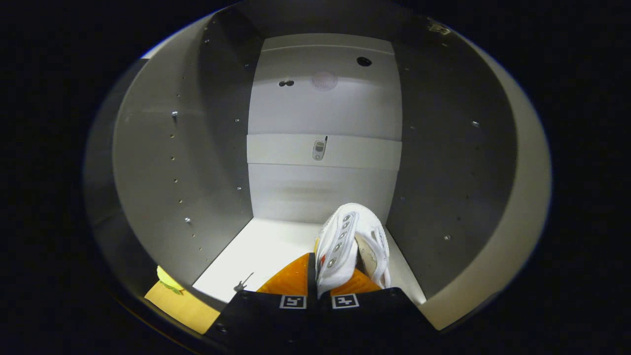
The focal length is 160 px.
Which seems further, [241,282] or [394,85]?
[394,85]

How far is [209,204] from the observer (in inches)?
8.35

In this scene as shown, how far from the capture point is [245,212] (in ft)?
1.115

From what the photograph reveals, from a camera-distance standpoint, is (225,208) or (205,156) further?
(225,208)

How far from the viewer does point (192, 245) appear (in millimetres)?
160

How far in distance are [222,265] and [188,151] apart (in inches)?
8.12

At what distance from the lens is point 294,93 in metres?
0.289

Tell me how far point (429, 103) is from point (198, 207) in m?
0.395

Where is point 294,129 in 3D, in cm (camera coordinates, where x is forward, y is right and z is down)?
(31.3, -5.2, -12.8)

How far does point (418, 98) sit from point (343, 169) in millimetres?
225

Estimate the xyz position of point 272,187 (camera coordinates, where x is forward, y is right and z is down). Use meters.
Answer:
(0.353, -0.105, 0.008)

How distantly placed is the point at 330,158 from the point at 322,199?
10.5 centimetres

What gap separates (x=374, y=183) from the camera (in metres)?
0.336

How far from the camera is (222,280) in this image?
0.163m

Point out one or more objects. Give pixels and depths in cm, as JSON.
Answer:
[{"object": "small metal fitting", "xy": [240, 286], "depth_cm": 16.3}, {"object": "horizontal rail", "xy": [276, 150], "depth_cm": 32.6}, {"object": "open white shoe cabinet", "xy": [322, 113], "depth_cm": 30.0}]

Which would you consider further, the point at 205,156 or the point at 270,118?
the point at 270,118

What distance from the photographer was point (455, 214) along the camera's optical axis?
13.6cm

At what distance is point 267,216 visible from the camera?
0.379 m
